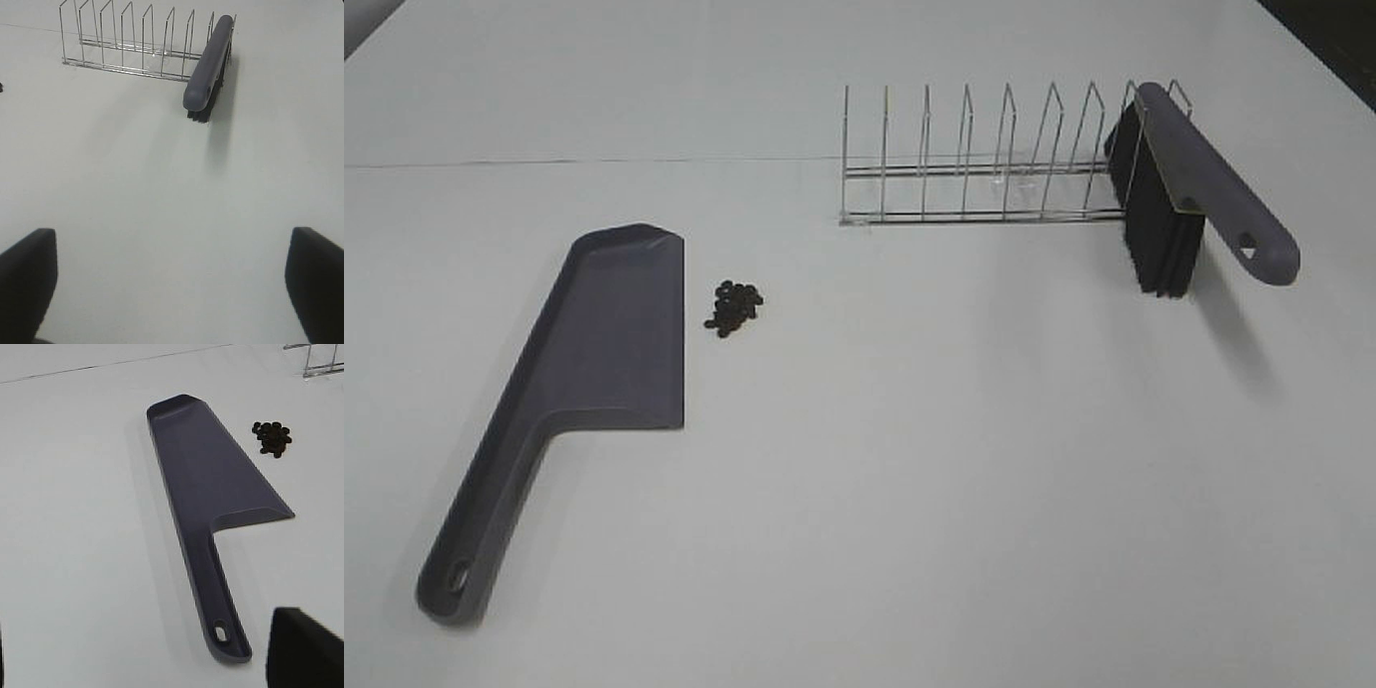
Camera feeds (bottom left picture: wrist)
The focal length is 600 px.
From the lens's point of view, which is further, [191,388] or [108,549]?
[191,388]

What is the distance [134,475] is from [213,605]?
0.16 metres

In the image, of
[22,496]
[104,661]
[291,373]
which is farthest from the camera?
[291,373]

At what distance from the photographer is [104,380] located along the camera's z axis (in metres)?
0.64

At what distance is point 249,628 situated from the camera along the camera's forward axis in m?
0.42

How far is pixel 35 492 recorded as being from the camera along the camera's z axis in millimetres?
522

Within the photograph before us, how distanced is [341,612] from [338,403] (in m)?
0.26

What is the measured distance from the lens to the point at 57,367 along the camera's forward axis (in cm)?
66.2

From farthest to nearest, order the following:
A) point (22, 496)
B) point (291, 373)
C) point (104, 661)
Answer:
point (291, 373)
point (22, 496)
point (104, 661)

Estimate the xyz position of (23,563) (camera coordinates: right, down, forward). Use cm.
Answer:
(-11.6, 3.7, 46.5)

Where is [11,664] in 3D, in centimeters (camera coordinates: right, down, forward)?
(-10.9, 10.1, 40.1)

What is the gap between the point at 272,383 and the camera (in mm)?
640

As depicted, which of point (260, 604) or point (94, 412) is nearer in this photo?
point (260, 604)

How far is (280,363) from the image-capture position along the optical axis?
0.67 metres

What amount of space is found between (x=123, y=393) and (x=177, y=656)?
31.6cm

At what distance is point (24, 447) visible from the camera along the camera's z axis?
1.850 feet

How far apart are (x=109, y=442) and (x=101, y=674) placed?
247 millimetres

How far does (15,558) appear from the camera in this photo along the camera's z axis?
0.47 metres

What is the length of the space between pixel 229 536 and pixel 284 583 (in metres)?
0.06

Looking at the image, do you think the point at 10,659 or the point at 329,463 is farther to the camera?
the point at 329,463

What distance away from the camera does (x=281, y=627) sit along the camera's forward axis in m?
0.12

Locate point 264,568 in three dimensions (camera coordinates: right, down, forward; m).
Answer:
(0.070, 0.040, 0.462)

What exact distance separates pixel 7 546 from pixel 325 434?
12.27 inches
